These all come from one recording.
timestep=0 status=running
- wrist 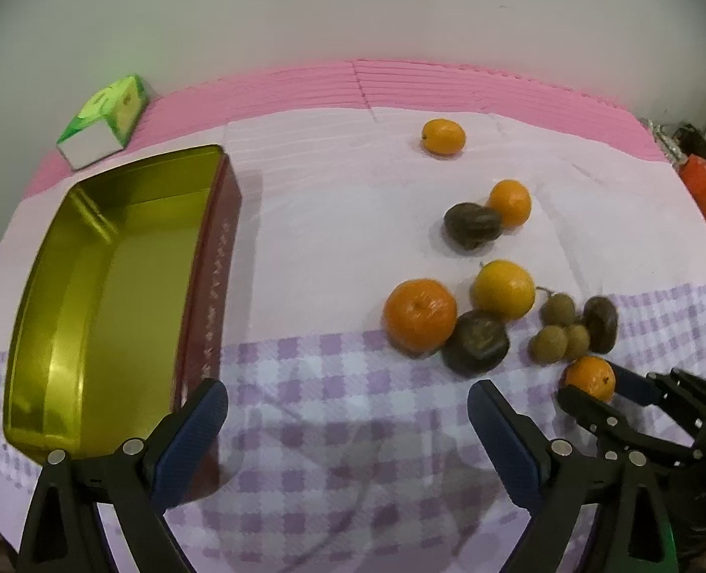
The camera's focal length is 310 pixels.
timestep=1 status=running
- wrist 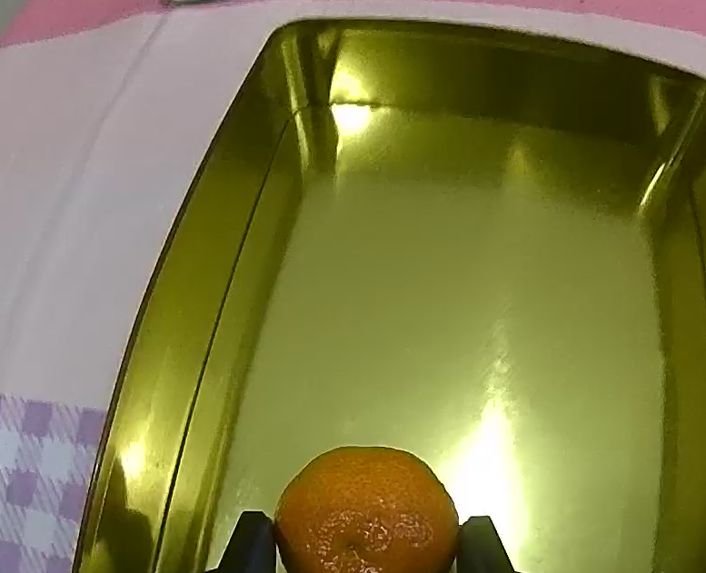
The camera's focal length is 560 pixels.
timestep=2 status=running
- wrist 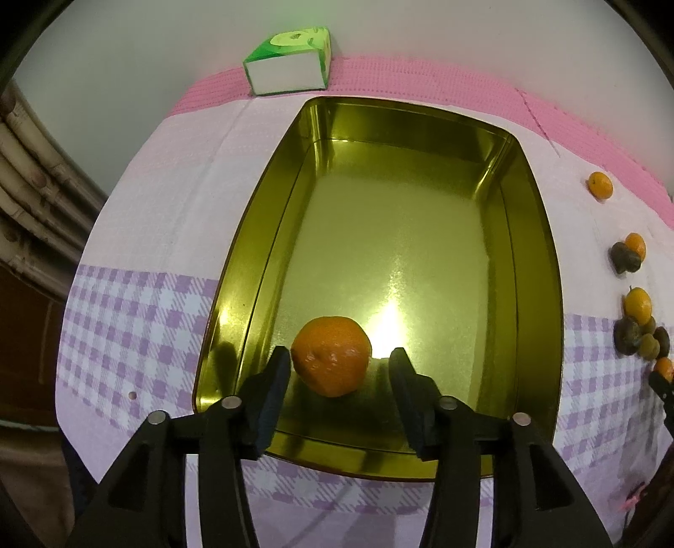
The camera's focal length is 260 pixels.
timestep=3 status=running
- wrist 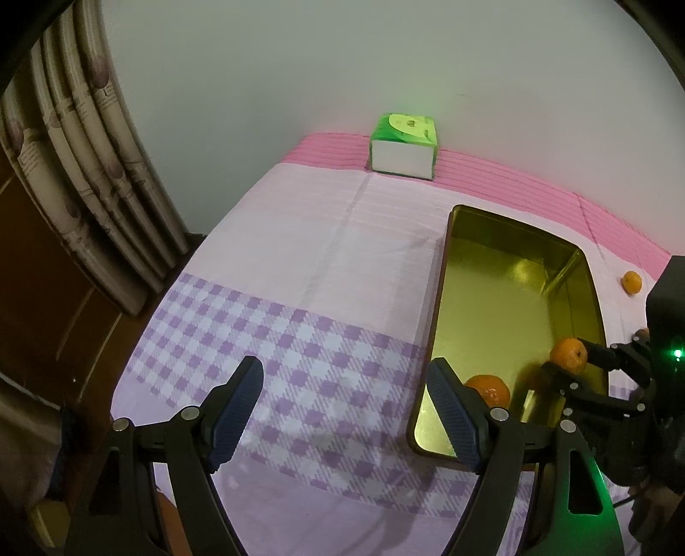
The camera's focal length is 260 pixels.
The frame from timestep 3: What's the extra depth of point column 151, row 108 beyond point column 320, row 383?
About 28.3 cm
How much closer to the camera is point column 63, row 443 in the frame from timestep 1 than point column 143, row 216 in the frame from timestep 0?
5.4 cm
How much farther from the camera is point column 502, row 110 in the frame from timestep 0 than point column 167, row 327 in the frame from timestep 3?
8.2 cm
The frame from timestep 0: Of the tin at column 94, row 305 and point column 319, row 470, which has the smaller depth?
Point column 319, row 470
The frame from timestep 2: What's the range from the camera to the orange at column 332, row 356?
About 11.1 cm
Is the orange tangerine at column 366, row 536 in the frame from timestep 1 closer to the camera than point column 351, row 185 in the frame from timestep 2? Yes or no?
Yes
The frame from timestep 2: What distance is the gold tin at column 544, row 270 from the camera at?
About 11.9 cm
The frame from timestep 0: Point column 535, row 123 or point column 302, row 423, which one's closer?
Point column 302, row 423
